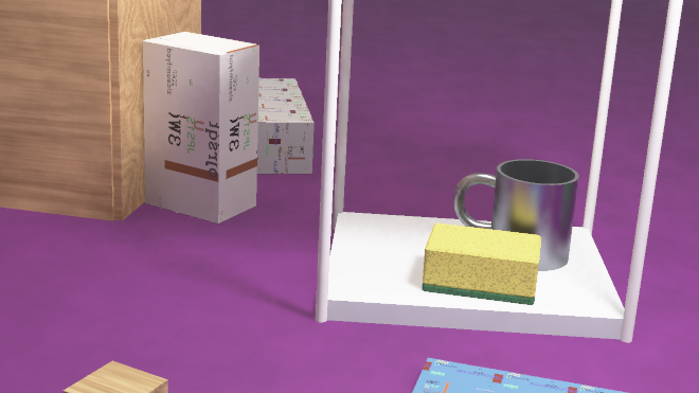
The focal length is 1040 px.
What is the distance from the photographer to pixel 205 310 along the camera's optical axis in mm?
823

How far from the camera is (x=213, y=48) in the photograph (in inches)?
38.13

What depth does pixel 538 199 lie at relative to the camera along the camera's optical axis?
862 mm

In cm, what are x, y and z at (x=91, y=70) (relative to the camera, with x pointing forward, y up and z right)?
(94.9, 11.5, -23.5)

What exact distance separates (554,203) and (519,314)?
0.362 ft

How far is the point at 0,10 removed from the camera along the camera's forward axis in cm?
94.8

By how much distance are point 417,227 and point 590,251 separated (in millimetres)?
159

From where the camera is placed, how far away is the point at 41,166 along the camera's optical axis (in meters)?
0.992

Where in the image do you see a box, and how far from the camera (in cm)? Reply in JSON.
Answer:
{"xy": [284, 129], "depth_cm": 113.2}

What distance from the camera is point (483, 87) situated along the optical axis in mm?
1593

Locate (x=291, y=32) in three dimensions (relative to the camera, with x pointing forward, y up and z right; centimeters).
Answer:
(193.8, 30.7, -10.8)

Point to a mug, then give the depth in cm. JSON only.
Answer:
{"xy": [529, 204], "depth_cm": 86.5}

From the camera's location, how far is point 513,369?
0.757 m

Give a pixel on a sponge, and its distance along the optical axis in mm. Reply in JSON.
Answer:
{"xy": [482, 264], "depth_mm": 816}

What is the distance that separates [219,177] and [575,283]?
13.64 inches

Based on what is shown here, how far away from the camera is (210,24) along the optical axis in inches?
77.42
